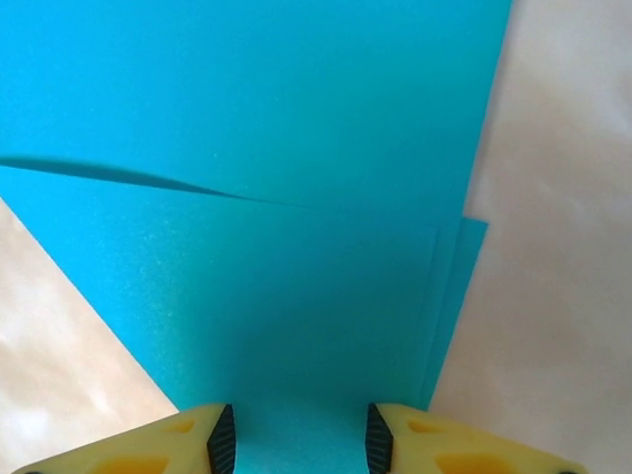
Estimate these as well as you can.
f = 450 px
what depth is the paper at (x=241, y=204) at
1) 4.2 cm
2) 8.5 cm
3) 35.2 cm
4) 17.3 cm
2) 8.5 cm
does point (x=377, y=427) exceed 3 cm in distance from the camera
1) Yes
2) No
1) Yes
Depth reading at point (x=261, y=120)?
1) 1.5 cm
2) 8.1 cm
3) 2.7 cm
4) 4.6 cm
2) 8.1 cm
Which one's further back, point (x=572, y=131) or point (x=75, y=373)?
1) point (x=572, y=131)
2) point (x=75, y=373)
2) point (x=75, y=373)
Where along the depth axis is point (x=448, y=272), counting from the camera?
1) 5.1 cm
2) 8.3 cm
2) 8.3 cm
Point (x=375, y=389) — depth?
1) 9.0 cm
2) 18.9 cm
1) 9.0 cm
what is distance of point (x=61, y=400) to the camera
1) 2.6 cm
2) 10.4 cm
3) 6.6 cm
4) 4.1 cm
2) 10.4 cm
